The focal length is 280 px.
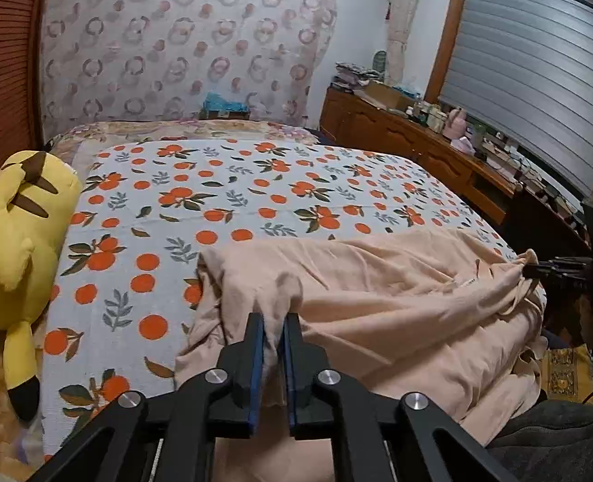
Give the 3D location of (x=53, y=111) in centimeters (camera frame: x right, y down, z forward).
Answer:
(-175.4, -100.1, 133.9)

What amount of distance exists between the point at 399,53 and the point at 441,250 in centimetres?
234.6

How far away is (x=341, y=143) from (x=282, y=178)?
2018 millimetres

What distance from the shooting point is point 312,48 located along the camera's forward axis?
6.294 ft

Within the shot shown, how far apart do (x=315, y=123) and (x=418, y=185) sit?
2133 mm

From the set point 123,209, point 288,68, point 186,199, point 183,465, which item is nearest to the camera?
point 183,465

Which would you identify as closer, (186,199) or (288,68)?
(186,199)

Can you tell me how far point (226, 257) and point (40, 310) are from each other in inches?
17.09

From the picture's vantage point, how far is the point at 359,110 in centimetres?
198.0

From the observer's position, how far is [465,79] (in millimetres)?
1569

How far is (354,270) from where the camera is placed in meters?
0.25

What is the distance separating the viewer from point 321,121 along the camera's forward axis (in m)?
2.43

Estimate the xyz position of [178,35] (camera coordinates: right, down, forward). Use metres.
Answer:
(-0.794, -1.478, 1.485)

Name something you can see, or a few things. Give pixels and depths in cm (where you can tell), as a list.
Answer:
- orange-print bedspread [235,193]: 33.4 cm
- peach garment [396,293]

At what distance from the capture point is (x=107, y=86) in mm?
1472

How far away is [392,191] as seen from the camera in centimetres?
45.3

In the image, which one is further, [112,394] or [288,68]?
[288,68]

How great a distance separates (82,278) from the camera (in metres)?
0.18
